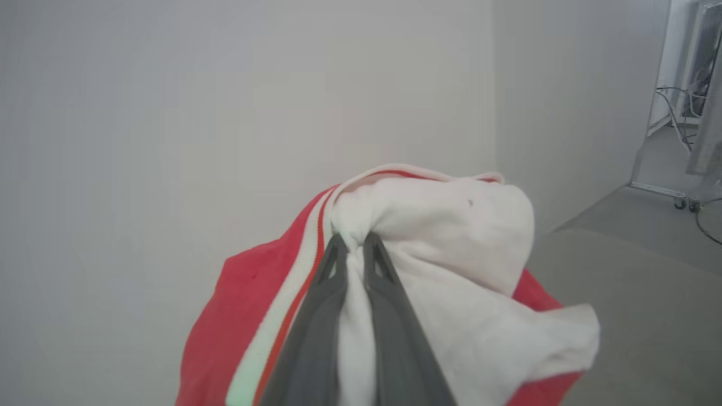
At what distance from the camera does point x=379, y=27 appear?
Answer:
38 centimeters.
